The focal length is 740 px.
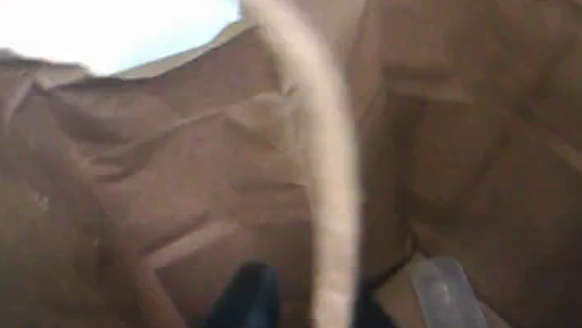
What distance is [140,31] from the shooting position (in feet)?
2.497

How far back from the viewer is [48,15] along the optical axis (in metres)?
0.848

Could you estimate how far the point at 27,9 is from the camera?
2.869ft

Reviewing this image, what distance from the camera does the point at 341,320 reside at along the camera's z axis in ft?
0.315

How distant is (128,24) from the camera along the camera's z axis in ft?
2.561
